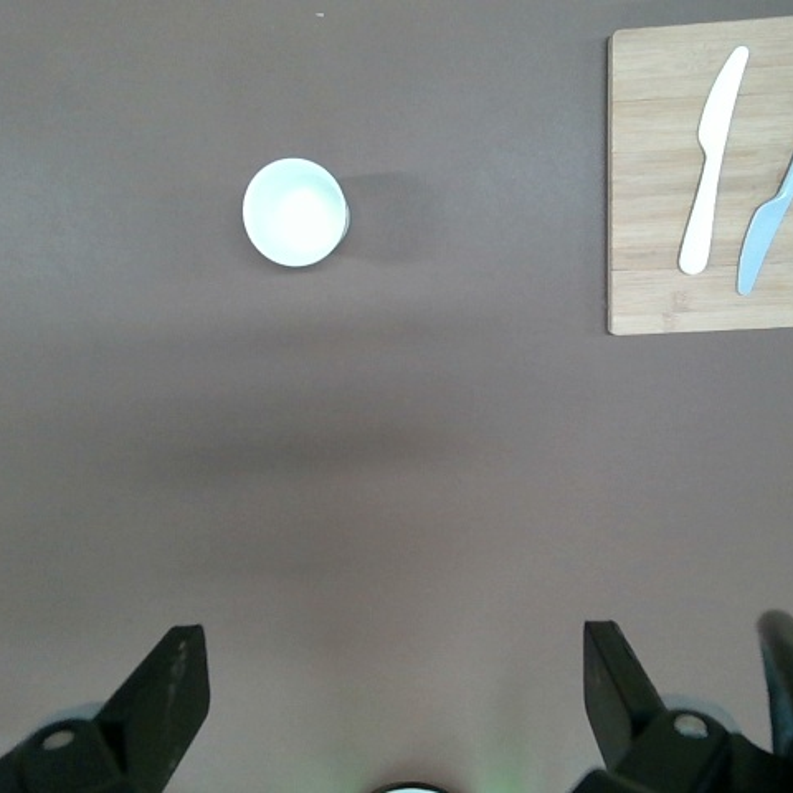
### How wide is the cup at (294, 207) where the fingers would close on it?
0.076 meters

